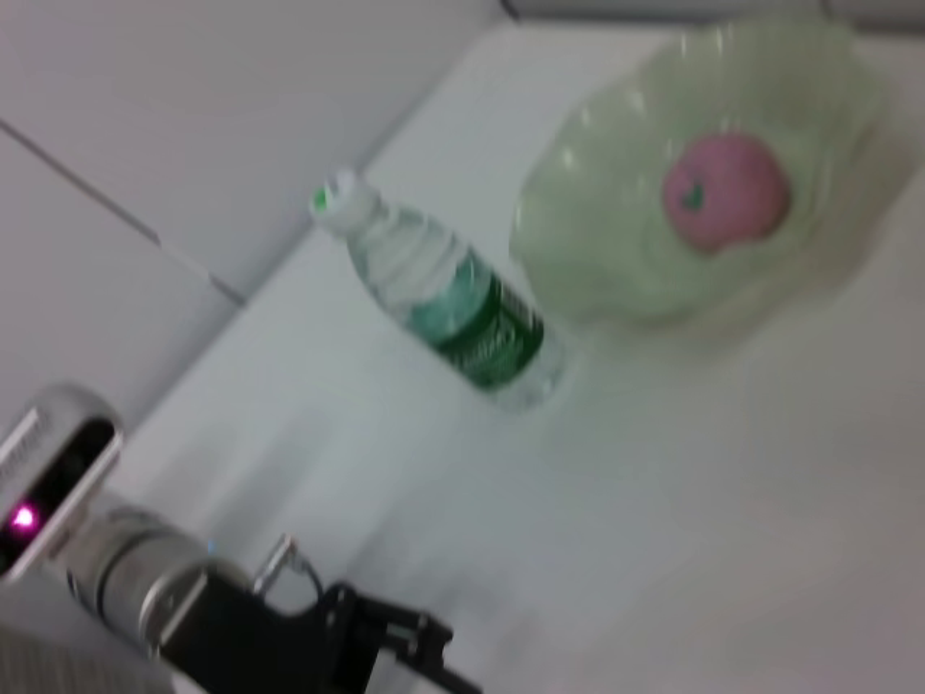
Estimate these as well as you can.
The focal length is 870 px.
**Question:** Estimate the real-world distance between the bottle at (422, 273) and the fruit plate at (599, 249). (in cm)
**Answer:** Roughly 14.3 centimeters

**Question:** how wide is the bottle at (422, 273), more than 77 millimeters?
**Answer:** No

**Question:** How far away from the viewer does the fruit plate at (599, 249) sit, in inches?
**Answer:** Roughly 21.6 inches

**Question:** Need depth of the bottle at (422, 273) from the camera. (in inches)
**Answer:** Roughly 17.9 inches

